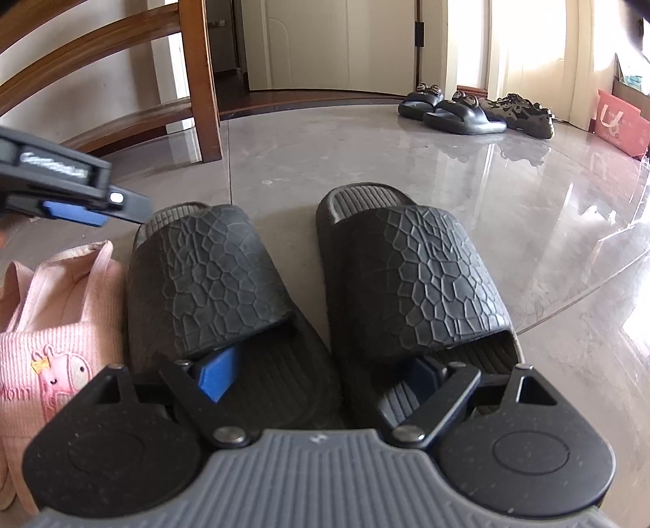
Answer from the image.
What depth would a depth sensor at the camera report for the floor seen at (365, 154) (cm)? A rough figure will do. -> 45 centimetres
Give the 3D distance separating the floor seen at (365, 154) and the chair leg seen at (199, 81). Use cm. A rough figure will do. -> 29 centimetres
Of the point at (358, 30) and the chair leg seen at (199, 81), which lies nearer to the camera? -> The chair leg seen at (199, 81)
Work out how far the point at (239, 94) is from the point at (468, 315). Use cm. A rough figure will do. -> 138 centimetres
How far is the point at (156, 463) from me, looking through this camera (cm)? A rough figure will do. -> 4 centimetres
